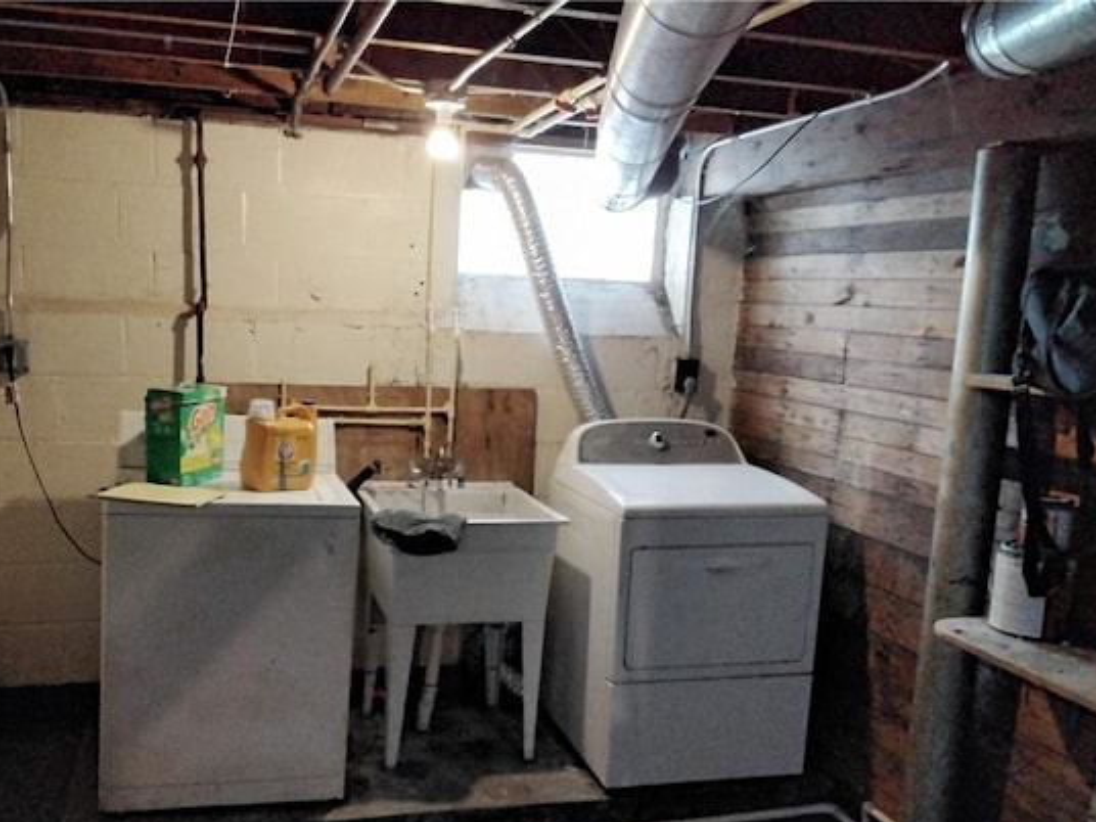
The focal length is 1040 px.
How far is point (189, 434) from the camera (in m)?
2.615
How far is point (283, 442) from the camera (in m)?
2.670
